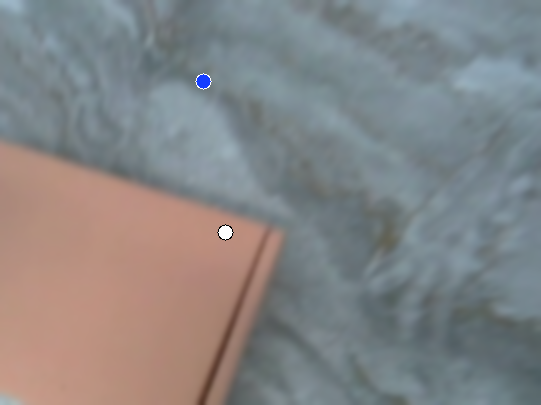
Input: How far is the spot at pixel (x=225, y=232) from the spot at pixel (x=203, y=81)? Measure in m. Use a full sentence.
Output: The 3D distance between the spot at pixel (x=225, y=232) and the spot at pixel (x=203, y=81) comes to 0.132 m.
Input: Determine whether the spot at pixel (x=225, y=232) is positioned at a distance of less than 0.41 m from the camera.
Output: yes
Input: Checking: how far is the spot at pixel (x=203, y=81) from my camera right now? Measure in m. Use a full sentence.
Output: The distance between the lens and the spot at pixel (x=203, y=81) is 0.315 m.
